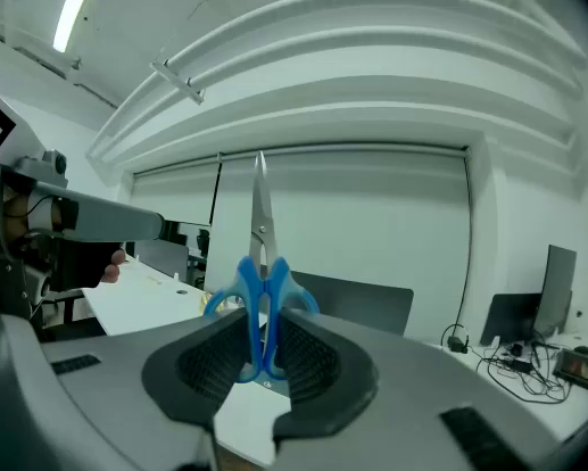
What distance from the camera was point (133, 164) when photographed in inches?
61.90

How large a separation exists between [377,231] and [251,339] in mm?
1000

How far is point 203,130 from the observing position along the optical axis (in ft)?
4.037

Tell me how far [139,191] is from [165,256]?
1.577 m

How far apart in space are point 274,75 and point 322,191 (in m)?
0.841

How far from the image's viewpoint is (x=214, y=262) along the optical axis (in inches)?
50.46

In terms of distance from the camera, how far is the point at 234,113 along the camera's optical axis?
105.5 cm

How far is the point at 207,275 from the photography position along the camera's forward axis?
1.294 m

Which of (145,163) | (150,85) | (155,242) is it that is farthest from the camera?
(145,163)

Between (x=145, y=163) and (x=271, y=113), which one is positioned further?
(x=145, y=163)

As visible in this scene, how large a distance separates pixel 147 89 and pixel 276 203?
1283mm

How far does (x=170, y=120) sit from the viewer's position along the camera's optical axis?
1167mm

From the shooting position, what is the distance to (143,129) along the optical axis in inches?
50.48

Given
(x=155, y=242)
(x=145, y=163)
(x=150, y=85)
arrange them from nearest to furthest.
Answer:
(x=150, y=85) → (x=155, y=242) → (x=145, y=163)

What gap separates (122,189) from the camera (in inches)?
67.17

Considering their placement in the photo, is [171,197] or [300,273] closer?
[300,273]

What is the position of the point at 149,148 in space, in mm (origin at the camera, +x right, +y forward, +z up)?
(-1679, 1460, 1037)

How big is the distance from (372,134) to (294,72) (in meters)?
0.626

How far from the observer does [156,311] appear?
22.96 inches

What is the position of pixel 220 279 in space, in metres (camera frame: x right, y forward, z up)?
(-0.575, 1.252, -0.352)

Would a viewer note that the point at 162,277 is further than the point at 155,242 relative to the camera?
No

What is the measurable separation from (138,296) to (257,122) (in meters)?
1.272

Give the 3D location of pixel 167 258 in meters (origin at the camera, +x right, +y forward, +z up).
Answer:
(-0.912, 1.047, -0.181)
